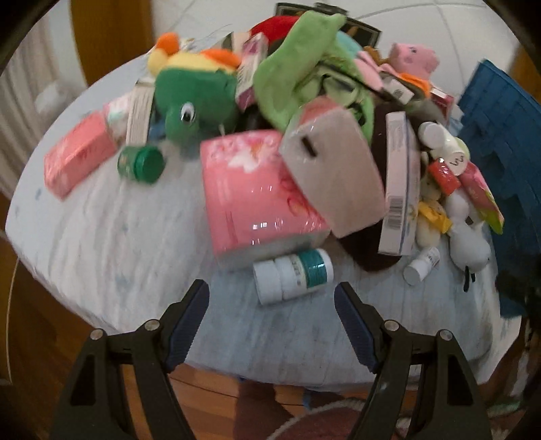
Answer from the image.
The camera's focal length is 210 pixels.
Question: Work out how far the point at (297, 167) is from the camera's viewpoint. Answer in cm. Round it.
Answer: Around 12 cm.

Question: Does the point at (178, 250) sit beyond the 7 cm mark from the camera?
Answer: Yes.

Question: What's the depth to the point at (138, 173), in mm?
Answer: It's roughly 173 mm from the lens.

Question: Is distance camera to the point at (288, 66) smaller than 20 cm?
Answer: Yes.

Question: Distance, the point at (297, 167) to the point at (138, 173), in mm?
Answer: It's about 158 mm.

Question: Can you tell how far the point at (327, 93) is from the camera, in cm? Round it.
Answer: Roughly 18 cm.

